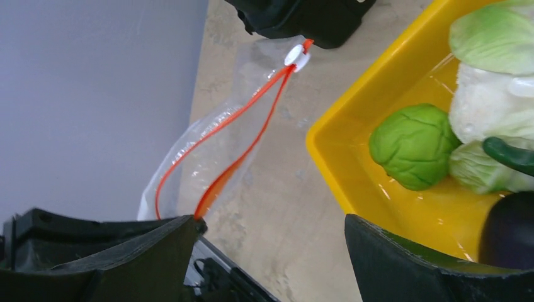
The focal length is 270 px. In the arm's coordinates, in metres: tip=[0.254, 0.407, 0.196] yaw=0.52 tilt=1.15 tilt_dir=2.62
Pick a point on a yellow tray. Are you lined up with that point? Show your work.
Yellow tray: pixel (436, 216)
Going straight down, the gripper lands at: (405, 211)
Error right in the image: about 0.026 m
Error up in the image: about -0.005 m
Image right, in the arm's axes = (cos(yaw), sin(yaw)) = (cos(0.52), sin(0.52)) = (0.868, 0.497)
Image up, in the arm's axes = (-sin(yaw), cos(yaw)) = (-0.497, 0.868)
Move = error right * image right + error up * image up = 0.026 * (0.868, 0.497) + (-0.005) * (-0.497, 0.868) = (0.025, 0.009) m
Goal = tip + move = (0.254, 0.407) + (0.025, 0.009) = (0.279, 0.416) m
Length of the move = sqrt(0.025^2 + 0.009^2) = 0.027 m
Lined up (within 0.02 m)? 0.027 >= 0.02, so no
